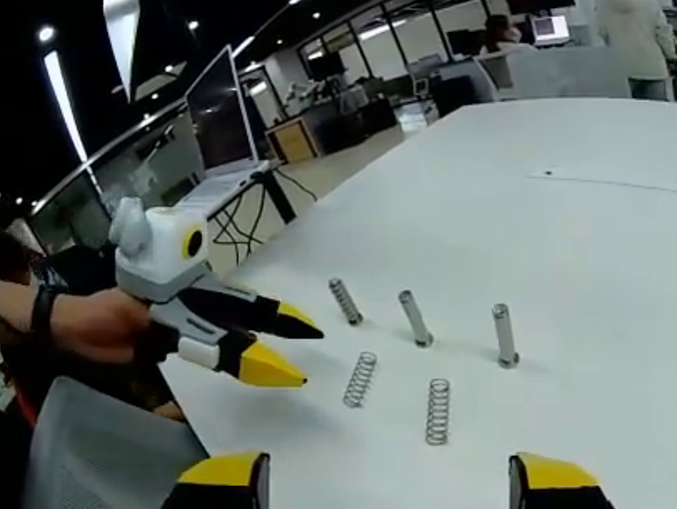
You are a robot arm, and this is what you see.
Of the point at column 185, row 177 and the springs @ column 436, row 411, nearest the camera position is the springs @ column 436, row 411.
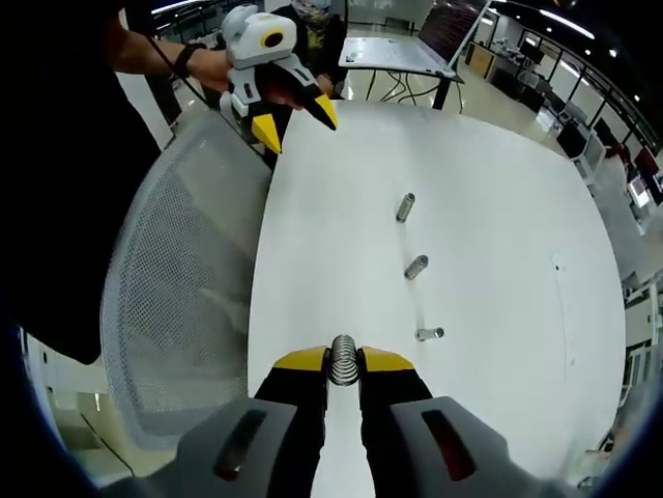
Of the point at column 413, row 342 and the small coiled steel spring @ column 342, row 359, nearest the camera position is the small coiled steel spring @ column 342, row 359.
